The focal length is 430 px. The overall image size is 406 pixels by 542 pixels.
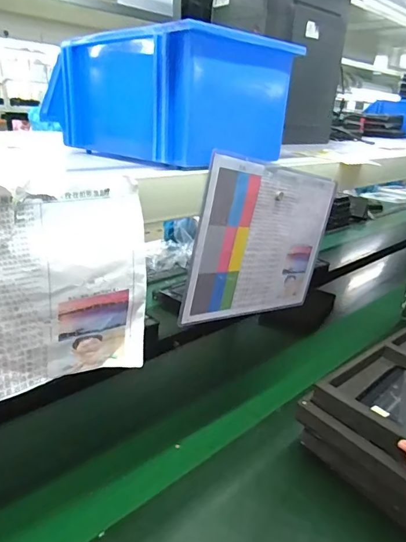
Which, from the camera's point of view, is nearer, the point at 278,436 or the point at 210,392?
the point at 278,436

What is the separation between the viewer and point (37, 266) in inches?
14.63

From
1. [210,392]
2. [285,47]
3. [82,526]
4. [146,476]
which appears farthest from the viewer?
[210,392]

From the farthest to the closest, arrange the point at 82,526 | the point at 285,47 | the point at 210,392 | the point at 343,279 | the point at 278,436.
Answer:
the point at 343,279 → the point at 210,392 → the point at 278,436 → the point at 82,526 → the point at 285,47

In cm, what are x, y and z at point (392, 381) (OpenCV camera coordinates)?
(32.4, 18.9, 72.7)

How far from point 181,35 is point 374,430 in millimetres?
561

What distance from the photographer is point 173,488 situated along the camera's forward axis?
0.632m

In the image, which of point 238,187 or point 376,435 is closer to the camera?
point 238,187

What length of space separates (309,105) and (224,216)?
25.75 inches

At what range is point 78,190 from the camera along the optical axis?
0.386 m

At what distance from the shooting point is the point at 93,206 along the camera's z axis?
1.306ft

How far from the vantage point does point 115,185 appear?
1.341 ft

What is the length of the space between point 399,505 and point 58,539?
0.466m

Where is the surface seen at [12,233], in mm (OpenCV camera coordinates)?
(-158, -31, 352)

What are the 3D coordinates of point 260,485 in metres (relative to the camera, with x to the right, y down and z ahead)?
(0.088, 0.331, 0.649)

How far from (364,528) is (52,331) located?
0.528m

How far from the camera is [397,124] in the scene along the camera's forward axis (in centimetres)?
165.0

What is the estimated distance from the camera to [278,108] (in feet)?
1.798

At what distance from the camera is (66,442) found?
27.52 inches

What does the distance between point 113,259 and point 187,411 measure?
0.499 meters

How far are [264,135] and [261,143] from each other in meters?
0.011

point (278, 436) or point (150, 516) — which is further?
point (278, 436)

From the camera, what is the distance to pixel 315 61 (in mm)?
990
